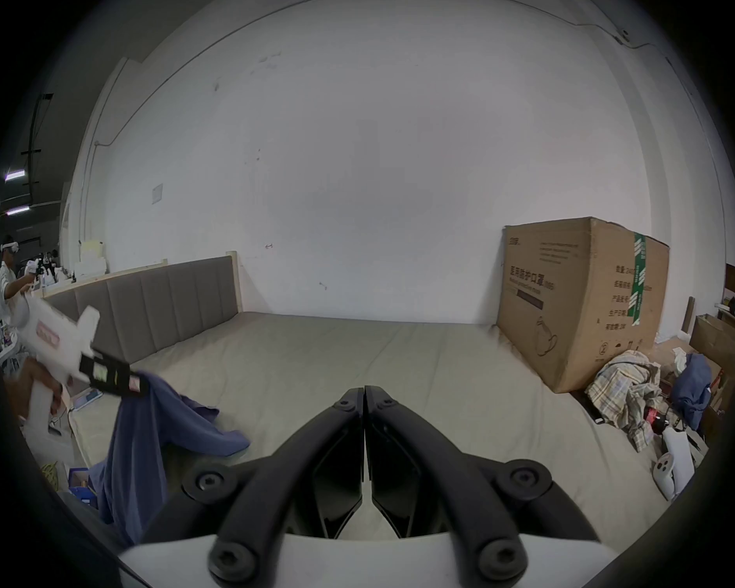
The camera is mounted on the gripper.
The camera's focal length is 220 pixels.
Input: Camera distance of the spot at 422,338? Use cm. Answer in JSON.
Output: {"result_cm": 88.9}
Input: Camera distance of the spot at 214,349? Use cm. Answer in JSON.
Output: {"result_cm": 74.8}
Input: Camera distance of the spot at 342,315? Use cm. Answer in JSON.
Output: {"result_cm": 118.5}
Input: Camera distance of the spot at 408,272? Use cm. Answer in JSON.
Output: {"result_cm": 106.6}
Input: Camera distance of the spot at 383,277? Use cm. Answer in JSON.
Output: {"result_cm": 109.4}
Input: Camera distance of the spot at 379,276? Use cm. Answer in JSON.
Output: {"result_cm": 109.8}
